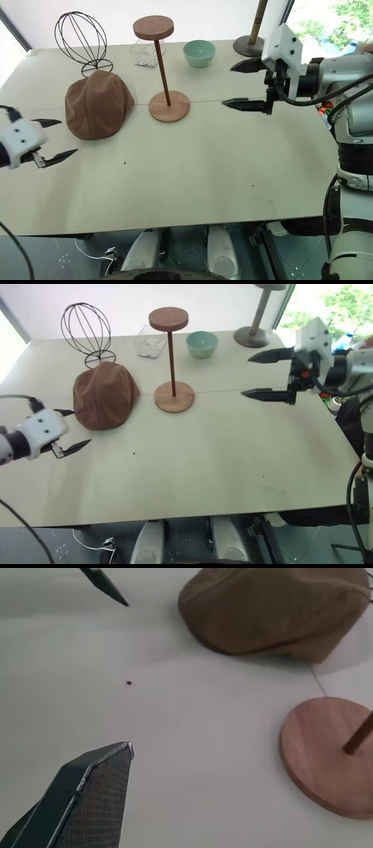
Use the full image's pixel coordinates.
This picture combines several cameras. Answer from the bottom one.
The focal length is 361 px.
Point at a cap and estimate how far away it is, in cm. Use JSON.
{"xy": [280, 596], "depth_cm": 40.6}
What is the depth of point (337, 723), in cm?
38.8
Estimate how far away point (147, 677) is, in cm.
39.5
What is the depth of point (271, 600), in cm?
40.8
